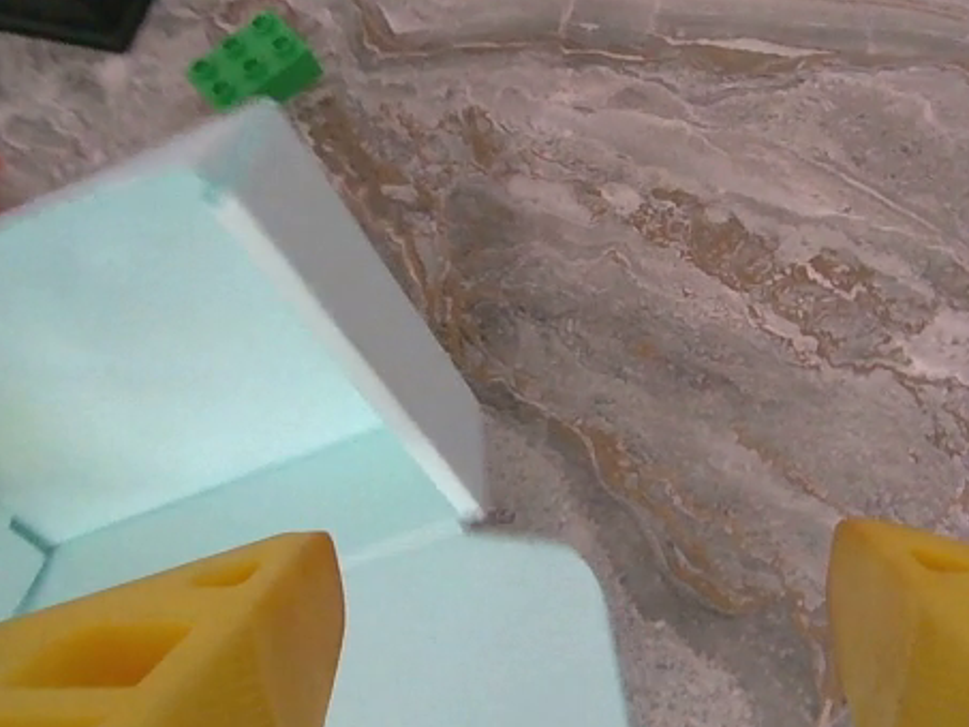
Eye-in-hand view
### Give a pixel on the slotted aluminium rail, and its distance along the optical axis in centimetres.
not in this picture

### Quick check: the green brick wider than 2.2 centimeters?
yes

